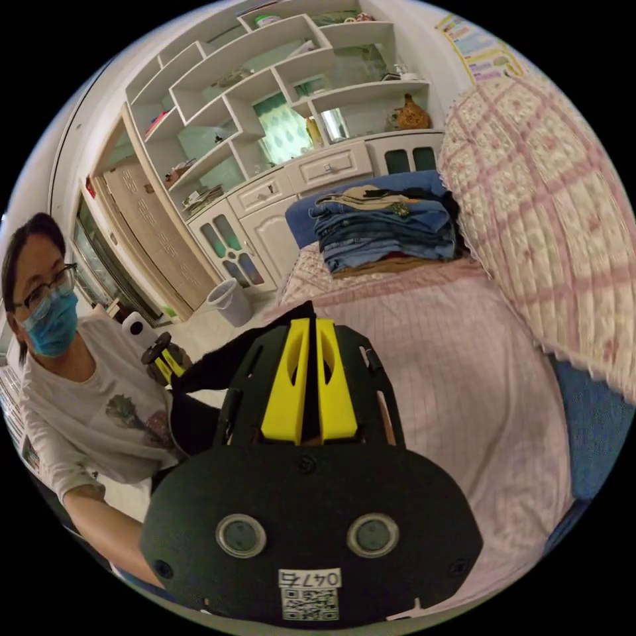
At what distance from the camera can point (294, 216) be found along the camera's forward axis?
89.9 cm

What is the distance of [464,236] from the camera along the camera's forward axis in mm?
440

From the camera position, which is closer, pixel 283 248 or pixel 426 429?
pixel 426 429

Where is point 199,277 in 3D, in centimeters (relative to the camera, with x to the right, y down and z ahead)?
(-190.0, -72.5, 248.2)

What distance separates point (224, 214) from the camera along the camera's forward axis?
4.206 feet

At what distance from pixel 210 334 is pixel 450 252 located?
2.318 meters

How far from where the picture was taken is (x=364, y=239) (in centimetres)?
57.4

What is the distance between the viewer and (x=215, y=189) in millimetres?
1297

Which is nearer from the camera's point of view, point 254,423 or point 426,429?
point 254,423

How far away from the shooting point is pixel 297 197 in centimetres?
114.3

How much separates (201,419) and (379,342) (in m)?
0.565

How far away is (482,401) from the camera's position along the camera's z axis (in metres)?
0.241

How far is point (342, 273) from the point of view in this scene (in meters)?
0.669

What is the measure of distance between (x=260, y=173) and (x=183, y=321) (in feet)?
8.575

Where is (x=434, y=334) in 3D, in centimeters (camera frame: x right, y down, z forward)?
(25.3, 2.1, 37.2)

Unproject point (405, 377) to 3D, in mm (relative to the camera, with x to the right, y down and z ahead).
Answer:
(168, 105, 343)

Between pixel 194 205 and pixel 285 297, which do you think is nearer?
pixel 285 297

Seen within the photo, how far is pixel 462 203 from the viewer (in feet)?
1.332

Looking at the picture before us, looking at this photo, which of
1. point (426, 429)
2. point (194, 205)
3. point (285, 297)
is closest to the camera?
point (426, 429)

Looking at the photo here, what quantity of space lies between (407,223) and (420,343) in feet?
1.165

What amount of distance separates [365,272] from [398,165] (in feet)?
3.118

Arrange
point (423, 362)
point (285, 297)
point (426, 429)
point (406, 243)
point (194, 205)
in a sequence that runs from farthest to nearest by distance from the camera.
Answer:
point (194, 205) → point (285, 297) → point (406, 243) → point (423, 362) → point (426, 429)

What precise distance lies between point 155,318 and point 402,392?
4844 mm
